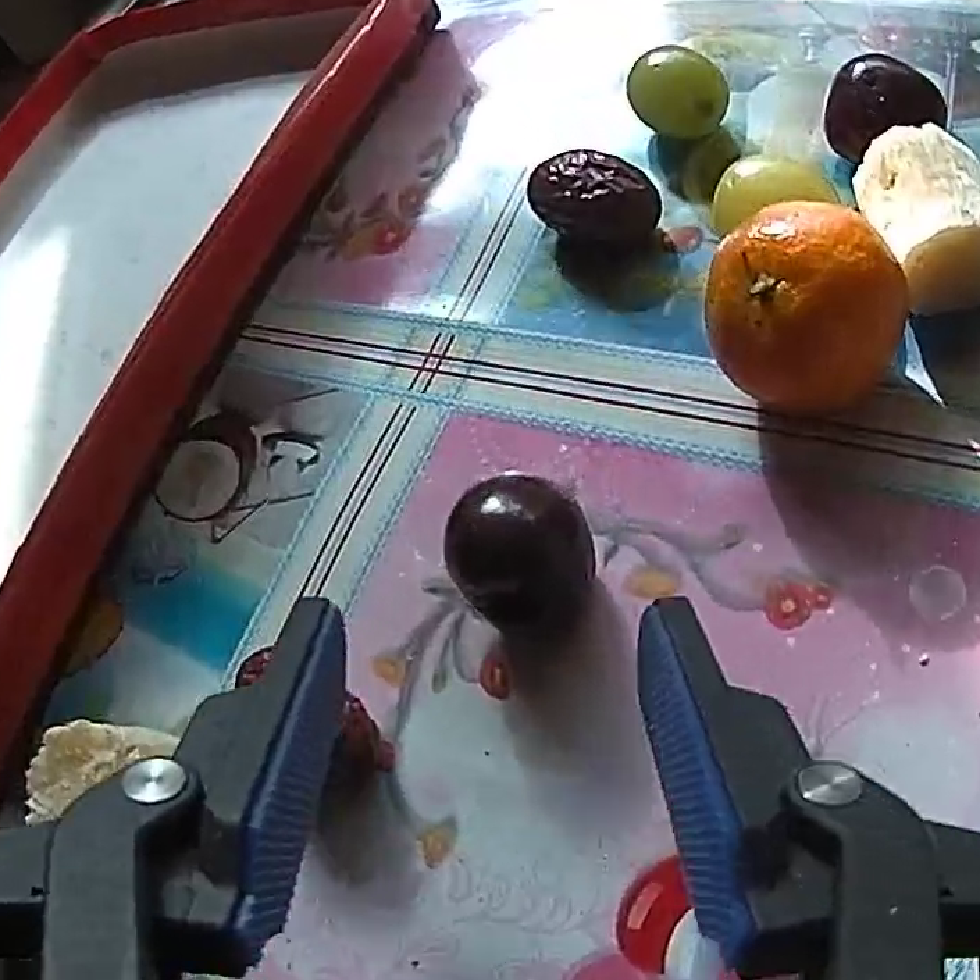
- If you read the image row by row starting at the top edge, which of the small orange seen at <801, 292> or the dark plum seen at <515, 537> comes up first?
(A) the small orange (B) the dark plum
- (A) the small orange
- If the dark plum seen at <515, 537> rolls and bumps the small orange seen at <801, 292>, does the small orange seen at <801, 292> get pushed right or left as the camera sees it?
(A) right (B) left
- (A) right
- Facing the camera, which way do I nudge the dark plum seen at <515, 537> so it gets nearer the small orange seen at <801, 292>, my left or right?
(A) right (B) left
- (B) left
